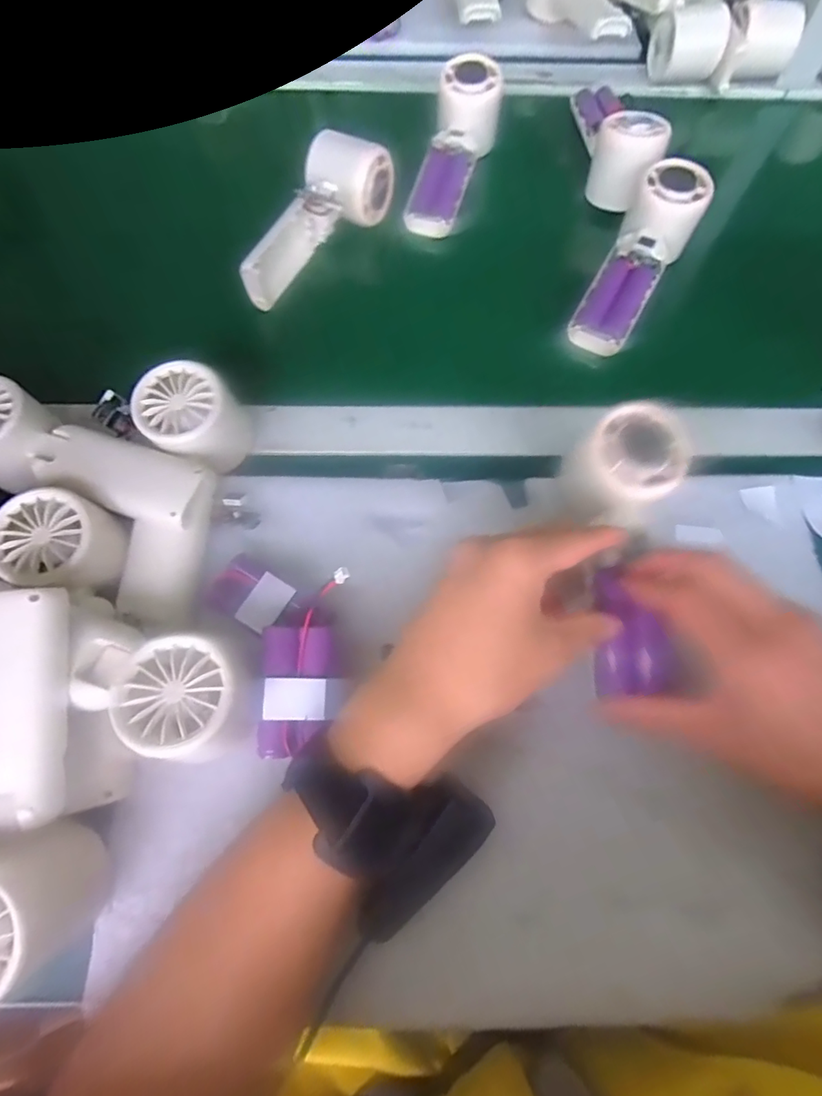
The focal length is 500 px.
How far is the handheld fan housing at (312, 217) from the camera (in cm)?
39.7
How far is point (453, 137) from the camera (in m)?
0.42
